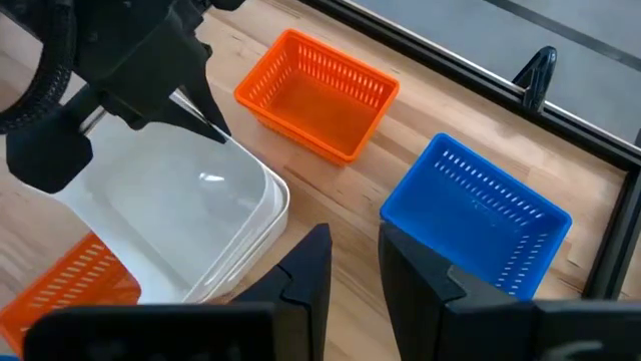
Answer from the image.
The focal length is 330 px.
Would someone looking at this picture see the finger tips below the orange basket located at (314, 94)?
Yes.
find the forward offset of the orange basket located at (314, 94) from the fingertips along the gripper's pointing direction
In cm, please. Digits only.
34.6
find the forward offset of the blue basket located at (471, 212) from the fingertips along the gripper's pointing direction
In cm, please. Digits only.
24.1
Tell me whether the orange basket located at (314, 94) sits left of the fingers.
Yes.
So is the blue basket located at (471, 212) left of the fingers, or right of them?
right
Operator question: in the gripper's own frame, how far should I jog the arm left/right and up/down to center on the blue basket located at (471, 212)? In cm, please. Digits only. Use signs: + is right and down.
(15.6, 10.7)
